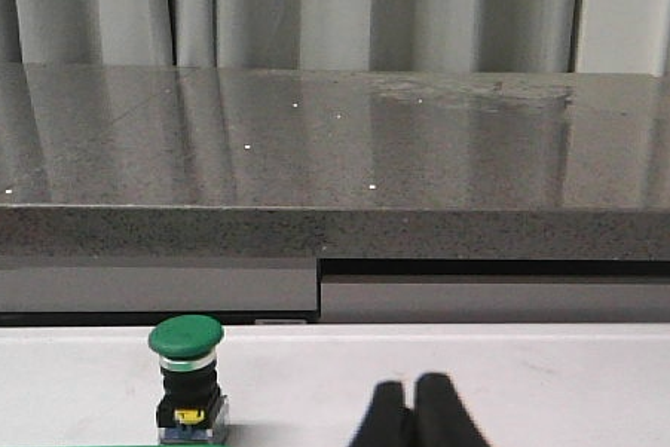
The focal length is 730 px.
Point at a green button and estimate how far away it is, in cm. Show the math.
Location: (190, 334)
Opposite edges: (149, 337), (222, 337)
Size in the image = 222 - 149 = 73 px
Physical size ≈ 3.7 cm
Distance = focal length × physical size / size in the image = 730 × 3.7 / 73 = 37.0 cm
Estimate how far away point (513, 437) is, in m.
0.442
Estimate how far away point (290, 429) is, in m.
0.443
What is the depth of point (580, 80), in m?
1.043
